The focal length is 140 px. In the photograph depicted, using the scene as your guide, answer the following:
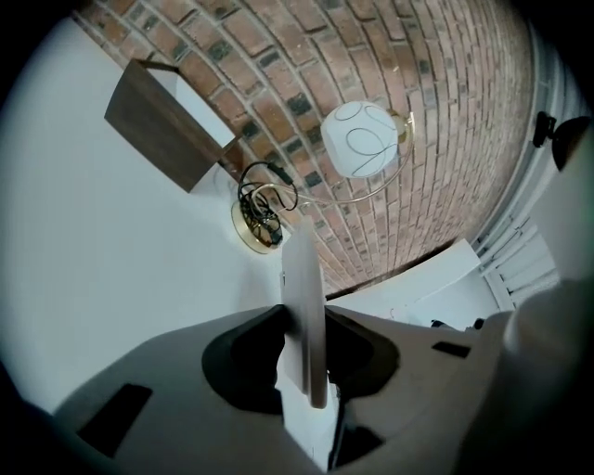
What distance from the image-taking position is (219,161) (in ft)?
0.948

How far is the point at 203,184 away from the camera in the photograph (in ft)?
0.747

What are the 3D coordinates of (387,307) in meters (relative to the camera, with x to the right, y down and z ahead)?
(0.692, 0.556, 0.902)

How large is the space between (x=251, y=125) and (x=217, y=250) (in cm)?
26.5

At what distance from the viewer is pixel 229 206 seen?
27.8cm

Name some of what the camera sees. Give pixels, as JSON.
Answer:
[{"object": "calculator", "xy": [304, 315]}]

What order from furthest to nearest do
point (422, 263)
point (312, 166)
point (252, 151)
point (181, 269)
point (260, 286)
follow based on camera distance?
point (422, 263)
point (312, 166)
point (252, 151)
point (260, 286)
point (181, 269)

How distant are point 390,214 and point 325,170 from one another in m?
0.370

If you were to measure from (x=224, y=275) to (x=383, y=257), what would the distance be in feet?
3.043

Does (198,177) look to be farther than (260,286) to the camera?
No

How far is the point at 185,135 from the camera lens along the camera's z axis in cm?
12.5

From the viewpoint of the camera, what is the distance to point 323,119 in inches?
9.99

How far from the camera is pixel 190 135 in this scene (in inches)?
5.03

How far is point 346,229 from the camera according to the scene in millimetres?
558

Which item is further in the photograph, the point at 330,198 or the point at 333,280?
the point at 333,280

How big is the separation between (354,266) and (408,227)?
1.313 feet

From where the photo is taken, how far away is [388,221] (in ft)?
1.819

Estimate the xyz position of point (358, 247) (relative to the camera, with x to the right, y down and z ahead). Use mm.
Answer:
(311, 59, 678)
